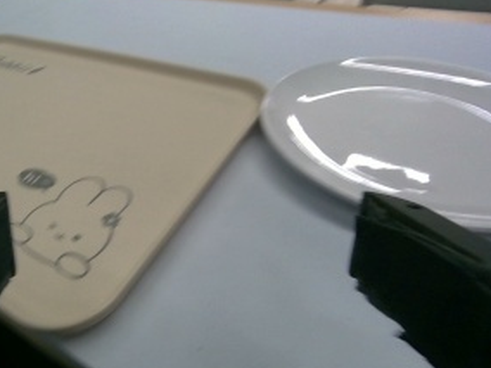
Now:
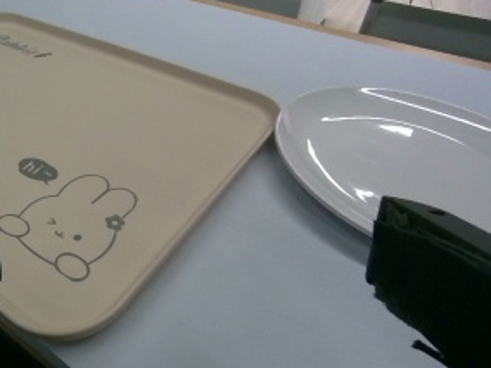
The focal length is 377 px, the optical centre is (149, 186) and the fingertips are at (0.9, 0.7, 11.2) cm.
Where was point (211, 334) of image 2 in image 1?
[206, 314]
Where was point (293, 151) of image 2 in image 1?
[281, 131]
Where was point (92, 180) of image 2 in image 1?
[88, 183]
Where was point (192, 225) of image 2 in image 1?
[184, 214]
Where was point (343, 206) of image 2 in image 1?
[332, 181]
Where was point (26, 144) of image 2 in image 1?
[26, 156]
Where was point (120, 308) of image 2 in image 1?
[117, 298]
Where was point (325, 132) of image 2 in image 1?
[313, 108]
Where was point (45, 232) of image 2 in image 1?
[47, 236]
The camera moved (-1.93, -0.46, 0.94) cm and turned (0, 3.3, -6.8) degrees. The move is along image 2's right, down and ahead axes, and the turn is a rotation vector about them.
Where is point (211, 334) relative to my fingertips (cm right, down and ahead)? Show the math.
Same point in image 1: (206, 314)
Lens distortion: small
With the camera's turn undone = (206, 314) rotated by (0, -3.3, 6.8) degrees = (169, 318)
Shift in x = 169 - 211 = -42 px
Pixels from centre = 169 - 149 = 20 px
Depth = (focal length * move right - pixels from centre * move ahead) / shift = (377 * (-1.93) - 20 * 0.94) / (-42) = (-727.61 - 18.8) / (-42) = -746.41 / (-42) = 17.8 cm
Right of the camera = (x - centre x) * depth / focal length = (211 - 149) * 17.8 / 377 = 2.9 cm
Down from the camera = (y - centre y) * depth / focal length = (334 - 186) * 17.8 / 377 = 7.0 cm
From the fingertips = (right, down, depth) - fingertips = (2.9, 7.0, 17.8) - (0.9, 0.7, 11.2) = (2.0, 6.3, 6.6) cm
Would closing now pinch that exact spot? no
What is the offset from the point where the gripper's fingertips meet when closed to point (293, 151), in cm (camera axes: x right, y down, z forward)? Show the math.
Same point in image 1: (281, 131)
Lens distortion: small
With the camera's turn undone = (281, 131) rotated by (0, -3.3, 6.8) degrees = (263, 146)
Shift in x = 263 - 293 = -30 px
Pixels from centre = 263 - 149 = 114 px
Depth = (focal length * move right - pixels from centre * move ahead) / shift = (377 * (-1.93) - 114 * 0.94) / (-30) = (-727.61 - 107.16) / (-30) = -834.77 / (-30) = 27.8 cm
Right of the camera = (x - centre x) * depth / focal length = (293 - 149) * 27.8 / 377 = 10.6 cm
Down from the camera = (y - centre y) * depth / focal length = (151 - 186) * 27.8 / 377 = -2.6 cm
From the fingertips = (right, down, depth) - fingertips = (10.6, -2.6, 27.8) - (0.9, 0.7, 11.2) = (9.7, -3.3, 16.6) cm
Would closing now pinch that exact spot? no
